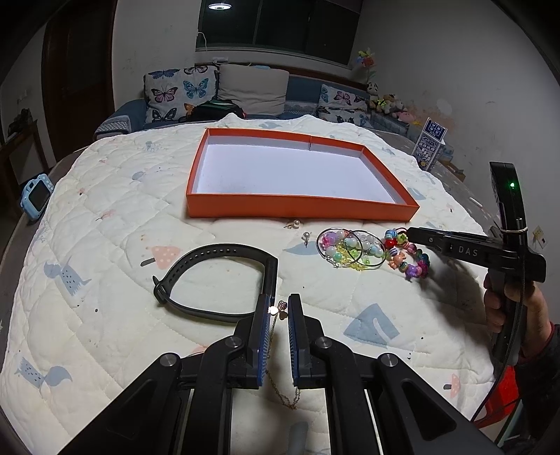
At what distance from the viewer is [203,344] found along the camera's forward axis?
0.134 metres

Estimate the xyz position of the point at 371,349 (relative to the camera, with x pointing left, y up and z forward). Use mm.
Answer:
(-73, -86, 147)

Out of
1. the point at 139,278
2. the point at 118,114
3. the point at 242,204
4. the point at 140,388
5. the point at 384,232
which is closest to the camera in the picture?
the point at 140,388

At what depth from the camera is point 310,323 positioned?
8.9 centimetres

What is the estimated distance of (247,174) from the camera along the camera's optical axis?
27.9 centimetres

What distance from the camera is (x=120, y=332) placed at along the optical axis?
0.122 metres

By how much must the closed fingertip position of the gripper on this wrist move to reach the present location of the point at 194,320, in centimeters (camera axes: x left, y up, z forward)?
(6.4, -2.3, 1.4)

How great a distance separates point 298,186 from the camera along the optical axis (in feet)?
0.918

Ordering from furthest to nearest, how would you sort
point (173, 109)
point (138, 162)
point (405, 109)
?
point (405, 109), point (173, 109), point (138, 162)

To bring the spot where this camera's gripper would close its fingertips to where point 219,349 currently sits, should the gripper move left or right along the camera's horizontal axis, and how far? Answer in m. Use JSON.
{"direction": "left", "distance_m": 0.021}

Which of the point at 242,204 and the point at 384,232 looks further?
the point at 384,232

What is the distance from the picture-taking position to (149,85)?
1.107 meters

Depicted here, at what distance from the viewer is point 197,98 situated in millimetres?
1333

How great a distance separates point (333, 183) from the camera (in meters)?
0.301

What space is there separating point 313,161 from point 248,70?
1.704 meters

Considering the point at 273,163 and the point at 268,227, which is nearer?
the point at 268,227

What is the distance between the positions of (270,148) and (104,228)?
0.281 meters

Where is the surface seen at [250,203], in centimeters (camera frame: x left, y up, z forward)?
(3.0, 4.0, 21.0)

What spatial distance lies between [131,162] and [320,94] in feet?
6.893

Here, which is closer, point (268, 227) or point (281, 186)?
point (268, 227)

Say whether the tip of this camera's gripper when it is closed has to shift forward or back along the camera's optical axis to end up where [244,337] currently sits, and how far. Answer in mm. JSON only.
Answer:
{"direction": "back", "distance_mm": 51}

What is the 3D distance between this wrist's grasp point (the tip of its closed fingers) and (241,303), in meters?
0.044

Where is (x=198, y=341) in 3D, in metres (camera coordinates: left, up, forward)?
(0.059, -0.070, 0.135)

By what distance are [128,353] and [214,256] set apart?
112mm

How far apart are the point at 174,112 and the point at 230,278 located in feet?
5.590

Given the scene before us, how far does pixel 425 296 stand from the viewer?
18.8 centimetres

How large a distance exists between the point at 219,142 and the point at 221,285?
0.265 m
